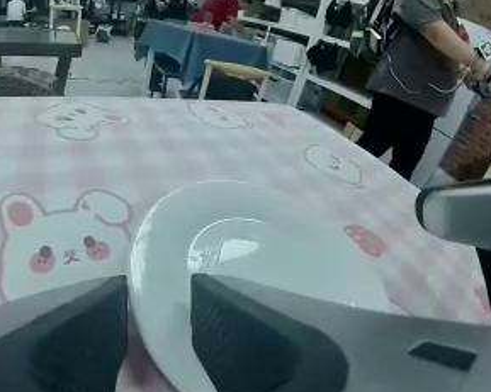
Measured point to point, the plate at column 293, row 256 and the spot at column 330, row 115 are 3.3 metres apart.
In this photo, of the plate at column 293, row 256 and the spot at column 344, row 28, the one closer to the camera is the plate at column 293, row 256.
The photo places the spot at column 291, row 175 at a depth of 0.3 metres.
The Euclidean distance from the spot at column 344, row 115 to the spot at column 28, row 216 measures 3.3 metres.
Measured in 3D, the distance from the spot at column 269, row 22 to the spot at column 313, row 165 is 3.2 metres.
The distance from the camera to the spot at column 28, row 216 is 0.1 metres.
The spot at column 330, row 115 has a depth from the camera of 3.1 metres.
